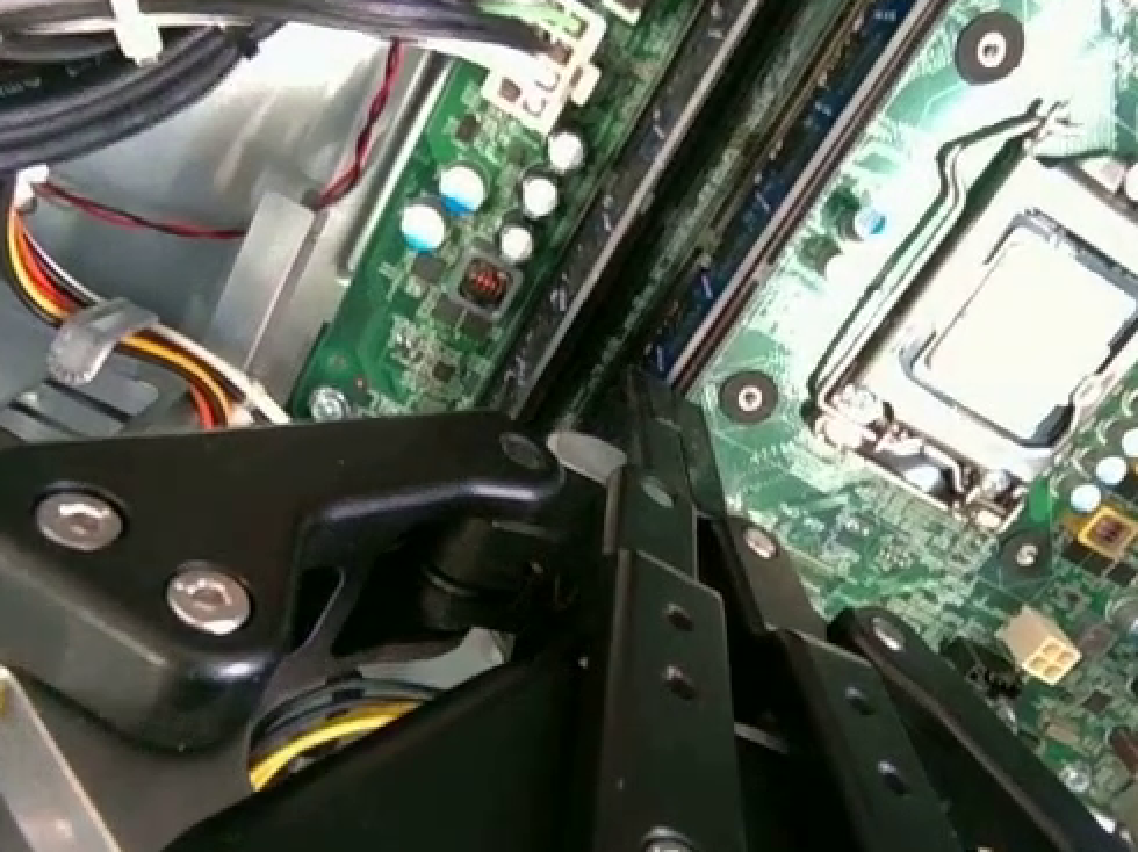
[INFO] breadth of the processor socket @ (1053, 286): 6.6 centimeters.
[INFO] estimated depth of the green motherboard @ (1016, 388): 18.2 centimeters.
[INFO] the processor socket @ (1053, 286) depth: 17.4 centimeters.
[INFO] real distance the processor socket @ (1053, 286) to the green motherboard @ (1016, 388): 2.1 centimeters.
